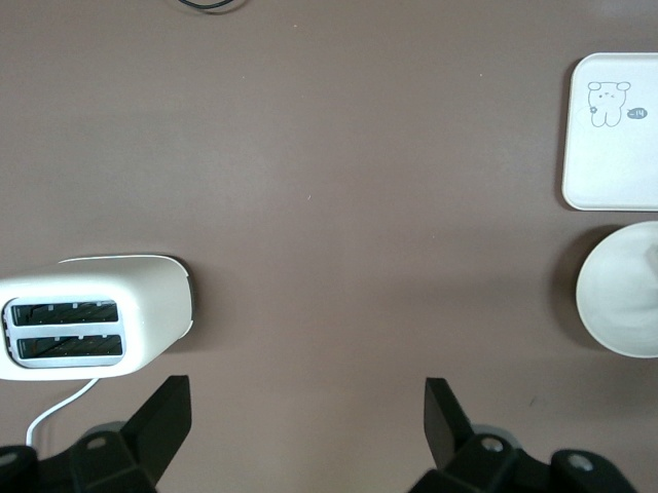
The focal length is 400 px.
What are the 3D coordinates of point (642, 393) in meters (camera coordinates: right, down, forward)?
(0.492, 0.227, 0.627)

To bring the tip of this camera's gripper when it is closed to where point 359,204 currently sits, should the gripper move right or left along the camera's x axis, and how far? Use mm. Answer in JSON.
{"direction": "right", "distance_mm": 51}

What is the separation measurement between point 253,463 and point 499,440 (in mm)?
647

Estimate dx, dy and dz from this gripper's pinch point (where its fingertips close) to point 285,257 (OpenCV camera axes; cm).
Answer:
(-6.1, -5.3, 44.3)

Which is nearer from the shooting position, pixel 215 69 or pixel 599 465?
pixel 599 465

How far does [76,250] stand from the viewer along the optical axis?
611mm

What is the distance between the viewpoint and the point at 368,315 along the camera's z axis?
61.7 centimetres

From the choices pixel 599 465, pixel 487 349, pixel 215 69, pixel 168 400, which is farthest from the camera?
pixel 487 349

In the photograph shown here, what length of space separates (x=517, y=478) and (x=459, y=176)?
1.760 feet

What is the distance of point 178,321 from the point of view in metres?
0.55

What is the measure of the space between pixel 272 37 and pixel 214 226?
0.29 meters

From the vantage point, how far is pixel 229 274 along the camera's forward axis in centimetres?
61.2

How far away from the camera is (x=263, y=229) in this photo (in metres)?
0.60

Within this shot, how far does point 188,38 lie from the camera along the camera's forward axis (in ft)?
1.86

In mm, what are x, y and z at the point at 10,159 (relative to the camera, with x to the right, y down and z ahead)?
(-484, -137, 594)

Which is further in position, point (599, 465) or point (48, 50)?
point (48, 50)

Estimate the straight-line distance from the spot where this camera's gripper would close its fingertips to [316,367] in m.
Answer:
0.48

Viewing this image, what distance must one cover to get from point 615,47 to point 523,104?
0.478 feet

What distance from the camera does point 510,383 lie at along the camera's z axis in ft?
2.06

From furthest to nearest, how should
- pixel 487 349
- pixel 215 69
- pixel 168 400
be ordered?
pixel 487 349
pixel 215 69
pixel 168 400

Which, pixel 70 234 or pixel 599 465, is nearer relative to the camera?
pixel 599 465

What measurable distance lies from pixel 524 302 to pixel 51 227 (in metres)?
0.74

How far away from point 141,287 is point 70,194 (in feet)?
0.81

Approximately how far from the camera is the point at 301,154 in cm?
58.7

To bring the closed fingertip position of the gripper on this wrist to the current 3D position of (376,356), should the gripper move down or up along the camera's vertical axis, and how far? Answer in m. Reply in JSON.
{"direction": "down", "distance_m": 0.104}

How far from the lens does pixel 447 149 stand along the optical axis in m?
0.58

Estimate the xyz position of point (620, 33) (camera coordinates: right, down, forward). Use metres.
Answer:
(0.406, -0.307, 0.558)
